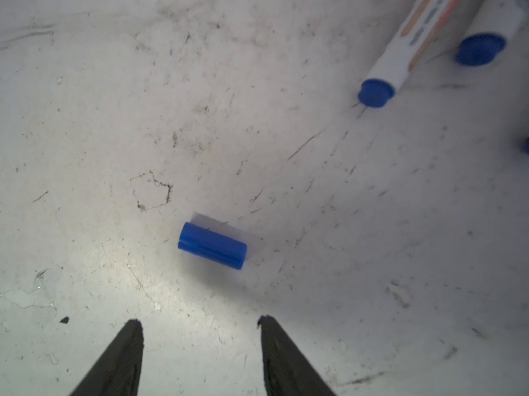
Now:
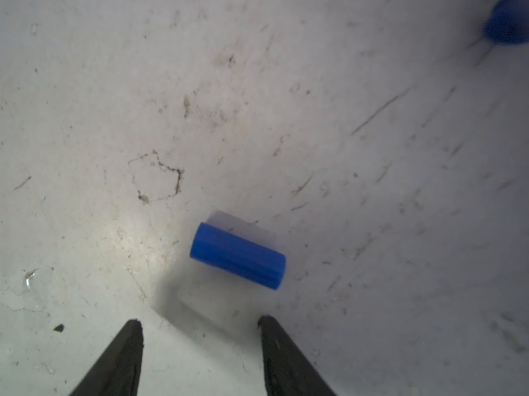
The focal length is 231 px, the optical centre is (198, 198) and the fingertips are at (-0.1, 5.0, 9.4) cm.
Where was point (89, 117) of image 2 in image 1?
[100, 146]
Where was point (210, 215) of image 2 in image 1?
[193, 217]
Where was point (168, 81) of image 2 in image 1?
[162, 121]
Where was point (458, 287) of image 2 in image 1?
[362, 264]
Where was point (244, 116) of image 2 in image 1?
[216, 147]
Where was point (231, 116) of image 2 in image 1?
[207, 147]
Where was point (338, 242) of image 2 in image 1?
[284, 235]
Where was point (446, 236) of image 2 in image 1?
[351, 228]
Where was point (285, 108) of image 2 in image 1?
[243, 142]
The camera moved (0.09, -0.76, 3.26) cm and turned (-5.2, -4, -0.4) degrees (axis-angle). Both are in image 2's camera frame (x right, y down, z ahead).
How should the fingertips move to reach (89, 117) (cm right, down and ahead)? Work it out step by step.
Match in image 1: (100, 146)
Lens distortion: small
Without the rotation = (100, 146) rotated by (5.2, 4, 0.4) degrees = (117, 125)
Shift in x = 117 - 89 = 28 px
Pixels from centre = 117 - 198 = -81 px
Depth = (focal length · move right - pixels from centre · move ahead) / shift = (231 · 0.09 - (-81) · 3.26) / 28 = (20.79 - (-264.06)) / 28 = 284.85 / 28 = 10.2 cm
Right of the camera ≈ -4.8 cm
Down from the camera ≈ -3.4 cm
From the fingertips = (right, down, depth) - fingertips = (-4.8, -3.4, 10.2) - (-0.1, 5.0, 9.4) = (-4.7, -8.4, 0.8) cm
Between the fingers? no
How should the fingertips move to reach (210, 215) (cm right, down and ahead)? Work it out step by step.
Match in image 1: (193, 217)
Lens distortion: small
Without the rotation = (193, 217) rotated by (5.2, 4, 0.4) degrees = (209, 196)
Shift in y = 196 - 215 = -19 px
Pixels from centre = 196 - 198 = -2 px
Depth = (focal length · move down - pixels from centre · move ahead) / shift = (231 · (-0.76) - (-2) · 3.26) / (-19) = (-175.56 - (-6.52)) / (-19) = -169.04 / (-19) = 8.9 cm
Right of the camera = (x - centre x) · depth / focal length = (210 - 198) · 8.9 / 231 = 0.5 cm
Down from the camera = (y - centre y) · depth / focal length = (215 - 198) · 8.9 / 231 = 0.7 cm
From the fingertips = (right, down, depth) - fingertips = (0.5, 0.7, 8.9) - (-0.1, 5.0, 9.4) = (0.6, -4.3, -0.5) cm
Between the fingers? no
